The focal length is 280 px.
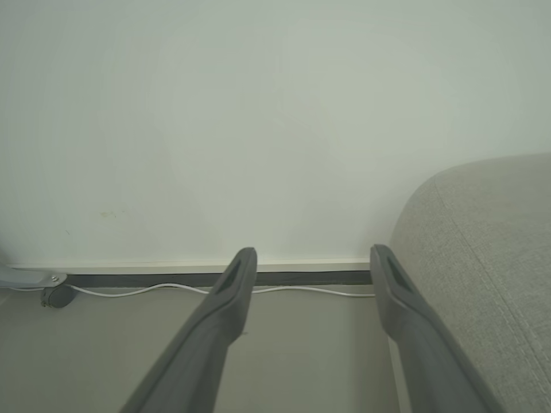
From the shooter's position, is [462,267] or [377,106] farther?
[377,106]

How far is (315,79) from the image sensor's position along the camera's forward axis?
41.8 centimetres

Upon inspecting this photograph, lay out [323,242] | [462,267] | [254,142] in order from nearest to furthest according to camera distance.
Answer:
[462,267] < [254,142] < [323,242]

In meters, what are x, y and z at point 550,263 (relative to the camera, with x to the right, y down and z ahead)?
(0.165, 0.034, 0.148)

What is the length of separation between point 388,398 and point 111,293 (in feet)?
2.16

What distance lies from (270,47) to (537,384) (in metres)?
0.44

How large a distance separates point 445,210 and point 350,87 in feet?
0.81

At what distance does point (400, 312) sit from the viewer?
7.5cm

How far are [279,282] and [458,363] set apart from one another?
600 millimetres

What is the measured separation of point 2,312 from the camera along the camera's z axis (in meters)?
0.72

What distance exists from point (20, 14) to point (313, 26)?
421 mm

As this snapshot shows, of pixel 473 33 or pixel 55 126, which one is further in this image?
pixel 55 126

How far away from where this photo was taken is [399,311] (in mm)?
75

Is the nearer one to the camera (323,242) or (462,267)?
(462,267)

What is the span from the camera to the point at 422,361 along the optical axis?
0.06m

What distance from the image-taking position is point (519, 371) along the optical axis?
4.79 inches

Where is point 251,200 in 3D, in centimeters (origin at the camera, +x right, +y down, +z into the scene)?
(-4.6, -1.1, 54.7)

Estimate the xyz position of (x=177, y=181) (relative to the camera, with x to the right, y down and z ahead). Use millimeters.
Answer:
(-182, -45, 553)

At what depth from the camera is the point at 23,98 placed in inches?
20.25

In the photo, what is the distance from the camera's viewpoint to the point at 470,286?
17.7 centimetres

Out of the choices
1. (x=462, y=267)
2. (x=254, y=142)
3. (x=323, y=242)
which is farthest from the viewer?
(x=323, y=242)

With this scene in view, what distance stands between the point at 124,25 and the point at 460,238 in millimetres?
500

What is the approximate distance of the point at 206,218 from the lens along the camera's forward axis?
1.927 feet
